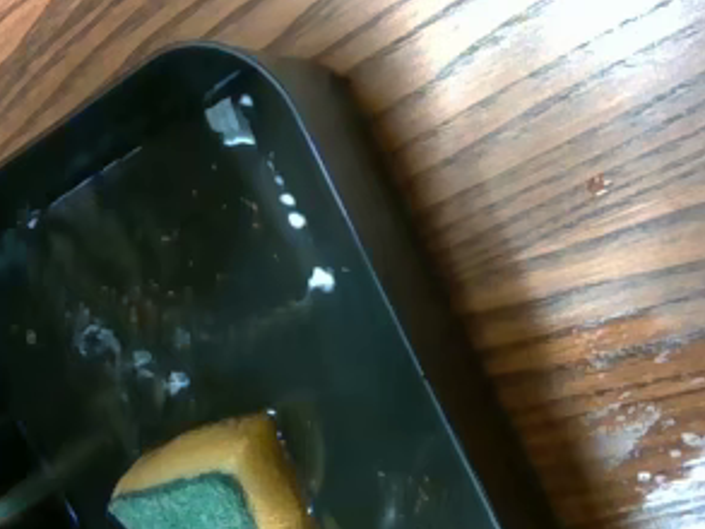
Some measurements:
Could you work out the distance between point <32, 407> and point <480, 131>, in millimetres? 187 mm
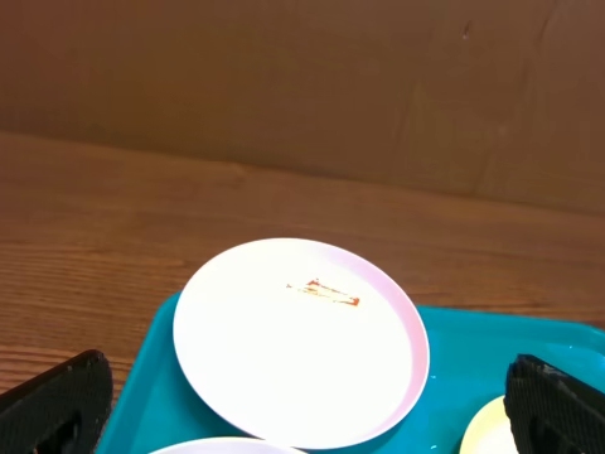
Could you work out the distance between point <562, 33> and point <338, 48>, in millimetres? 286 mm
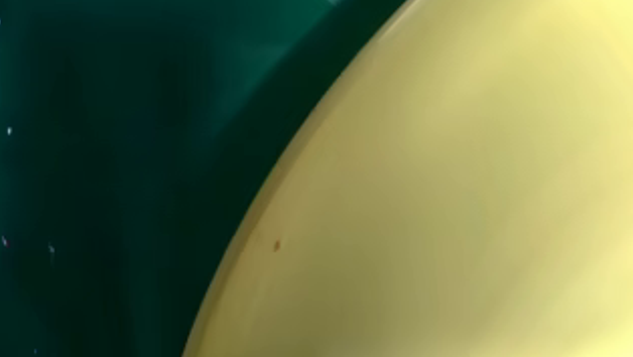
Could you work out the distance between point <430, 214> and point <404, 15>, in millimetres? 26 mm
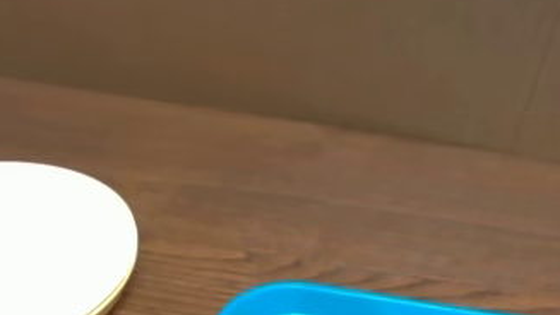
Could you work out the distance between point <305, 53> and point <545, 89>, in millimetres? 255 mm
